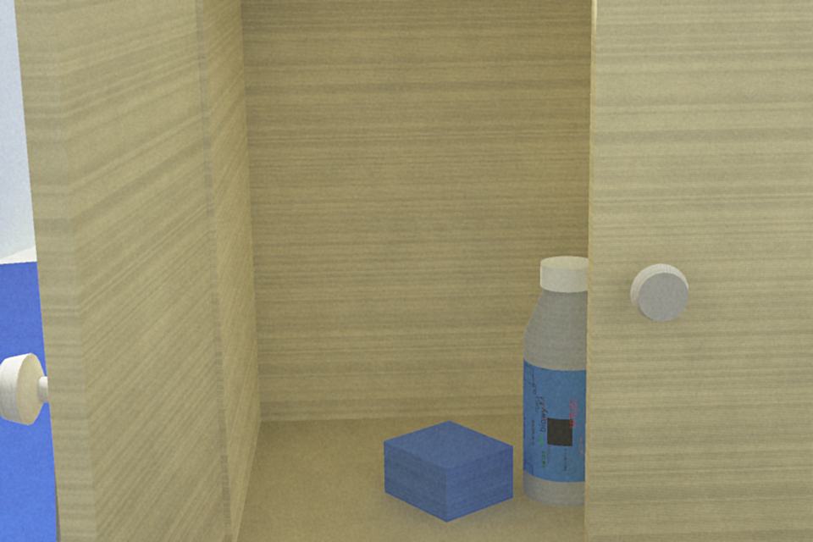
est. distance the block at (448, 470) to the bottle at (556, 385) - 75 mm.
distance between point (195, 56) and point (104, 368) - 187 mm.
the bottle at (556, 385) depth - 763 mm.
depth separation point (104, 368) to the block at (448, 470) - 229 mm.
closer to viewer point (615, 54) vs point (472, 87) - Point (615, 54).
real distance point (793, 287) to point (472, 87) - 269 mm.
